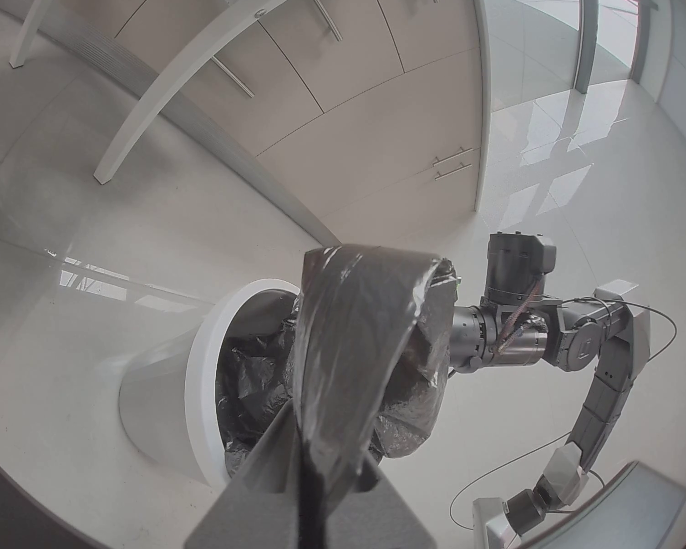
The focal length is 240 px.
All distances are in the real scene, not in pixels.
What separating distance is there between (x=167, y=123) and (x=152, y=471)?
74.3 centimetres

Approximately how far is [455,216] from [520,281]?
1.057 metres

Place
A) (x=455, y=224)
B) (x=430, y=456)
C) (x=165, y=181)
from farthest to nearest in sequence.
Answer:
(x=455, y=224)
(x=430, y=456)
(x=165, y=181)

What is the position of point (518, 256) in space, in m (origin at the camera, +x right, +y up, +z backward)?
(0.160, 0.017, -0.192)

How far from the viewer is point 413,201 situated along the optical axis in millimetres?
950

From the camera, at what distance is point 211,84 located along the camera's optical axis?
37.7 centimetres

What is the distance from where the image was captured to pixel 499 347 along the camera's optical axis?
0.628 ft

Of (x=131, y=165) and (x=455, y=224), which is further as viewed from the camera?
(x=455, y=224)

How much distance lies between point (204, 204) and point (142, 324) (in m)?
0.340

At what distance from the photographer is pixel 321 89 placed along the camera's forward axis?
1.530ft

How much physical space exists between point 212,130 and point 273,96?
7.87 inches

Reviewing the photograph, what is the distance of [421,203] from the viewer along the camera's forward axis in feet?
3.198

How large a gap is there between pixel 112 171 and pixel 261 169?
0.466 m

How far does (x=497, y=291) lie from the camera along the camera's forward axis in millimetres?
203

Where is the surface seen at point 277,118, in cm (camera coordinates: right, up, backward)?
(-15.0, 39.0, -50.7)

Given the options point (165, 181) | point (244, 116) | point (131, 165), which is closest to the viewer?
point (131, 165)

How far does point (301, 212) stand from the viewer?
93.3 centimetres

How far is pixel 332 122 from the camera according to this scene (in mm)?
557

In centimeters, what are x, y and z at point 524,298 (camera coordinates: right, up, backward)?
(16.9, -2.1, -19.3)

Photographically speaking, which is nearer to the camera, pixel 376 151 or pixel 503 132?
pixel 376 151

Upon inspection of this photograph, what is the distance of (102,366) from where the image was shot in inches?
7.79

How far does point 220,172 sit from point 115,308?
502mm

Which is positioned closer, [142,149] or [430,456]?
[142,149]
